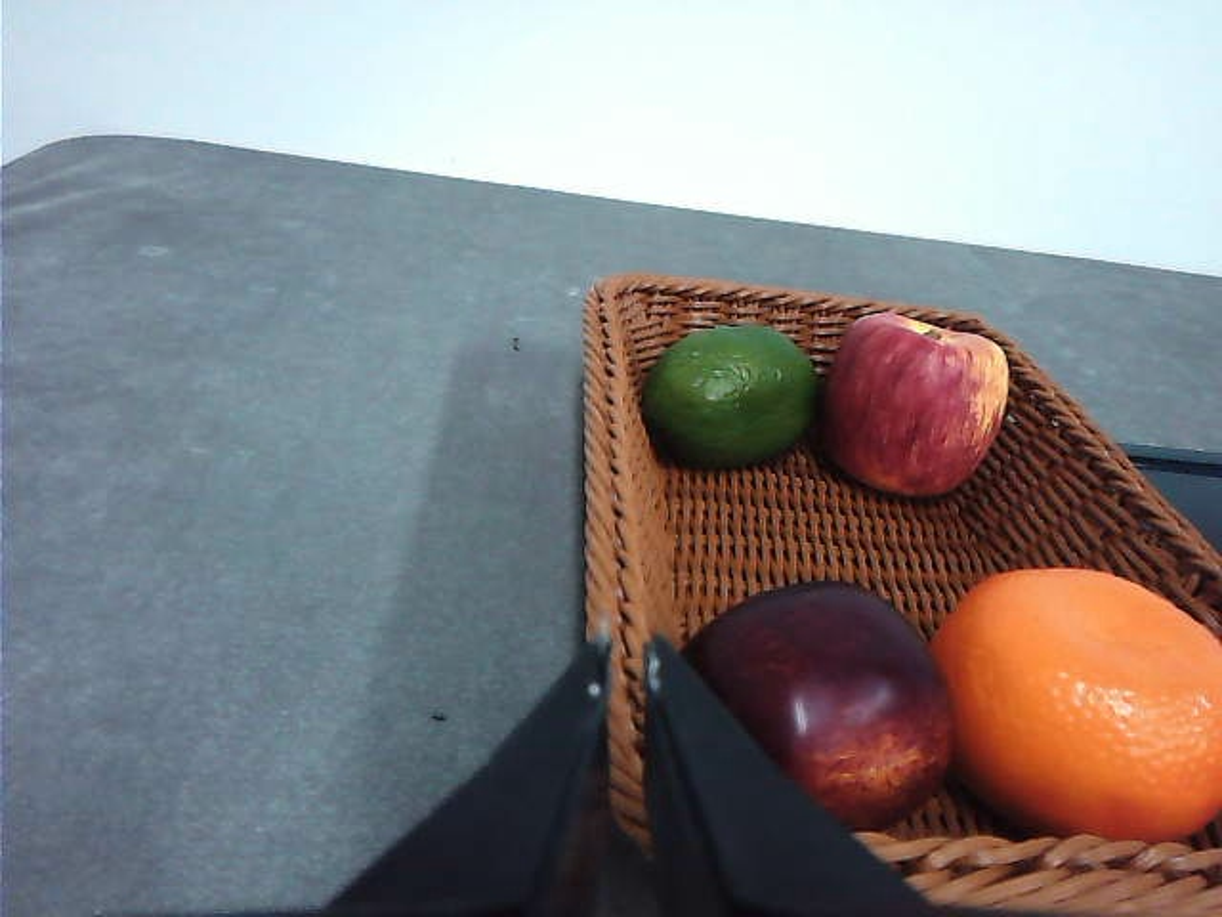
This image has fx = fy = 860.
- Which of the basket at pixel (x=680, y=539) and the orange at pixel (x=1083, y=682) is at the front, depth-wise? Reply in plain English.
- Of the basket at pixel (x=680, y=539) and the orange at pixel (x=1083, y=682), the one in front from the camera's view is the orange.
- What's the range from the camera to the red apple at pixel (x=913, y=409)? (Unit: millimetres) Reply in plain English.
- The estimated depth of the red apple at pixel (x=913, y=409) from the camera is 332 millimetres.
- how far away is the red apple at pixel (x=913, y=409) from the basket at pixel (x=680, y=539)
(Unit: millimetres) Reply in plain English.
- The real-world distance between the basket at pixel (x=680, y=539) and the red apple at pixel (x=913, y=409) is approximately 102 millimetres.
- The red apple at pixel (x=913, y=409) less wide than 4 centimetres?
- no
